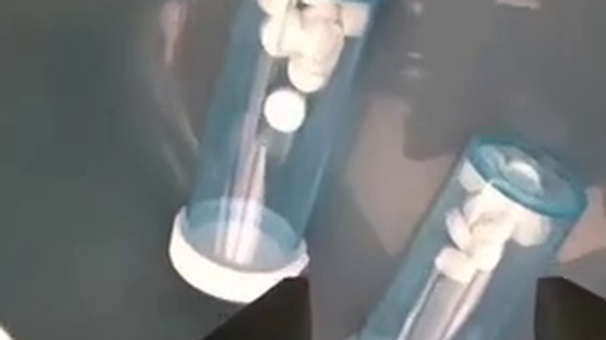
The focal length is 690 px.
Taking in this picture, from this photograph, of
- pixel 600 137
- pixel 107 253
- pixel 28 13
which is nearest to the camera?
pixel 600 137

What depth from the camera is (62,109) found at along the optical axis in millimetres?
161

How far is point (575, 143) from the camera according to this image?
4.75 inches

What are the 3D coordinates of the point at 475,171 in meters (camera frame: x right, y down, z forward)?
(0.032, 0.000, 0.126)

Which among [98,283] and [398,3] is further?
[98,283]

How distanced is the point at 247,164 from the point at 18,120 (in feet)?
0.218

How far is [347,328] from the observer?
0.515 feet

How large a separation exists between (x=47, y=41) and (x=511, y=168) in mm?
102

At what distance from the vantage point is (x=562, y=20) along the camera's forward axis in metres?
0.113

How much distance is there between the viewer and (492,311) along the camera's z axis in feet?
0.438

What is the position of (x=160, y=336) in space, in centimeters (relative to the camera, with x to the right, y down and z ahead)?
(-3.6, 4.3, 18.0)

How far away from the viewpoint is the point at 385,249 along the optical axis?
0.145 meters

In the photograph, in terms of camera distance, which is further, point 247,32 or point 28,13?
point 28,13

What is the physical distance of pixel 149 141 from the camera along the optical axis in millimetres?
156

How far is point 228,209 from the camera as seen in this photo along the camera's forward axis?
0.134 meters

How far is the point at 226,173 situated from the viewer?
0.443ft

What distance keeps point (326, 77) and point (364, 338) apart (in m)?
0.059

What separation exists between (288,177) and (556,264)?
5.5 centimetres

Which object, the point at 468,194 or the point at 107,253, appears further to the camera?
the point at 107,253

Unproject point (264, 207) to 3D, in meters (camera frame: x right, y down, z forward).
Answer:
(-0.007, 0.007, 0.134)

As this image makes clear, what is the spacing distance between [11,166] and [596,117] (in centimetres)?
13.5

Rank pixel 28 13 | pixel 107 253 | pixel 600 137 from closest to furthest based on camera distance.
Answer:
pixel 600 137, pixel 28 13, pixel 107 253

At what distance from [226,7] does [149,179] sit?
4.6cm
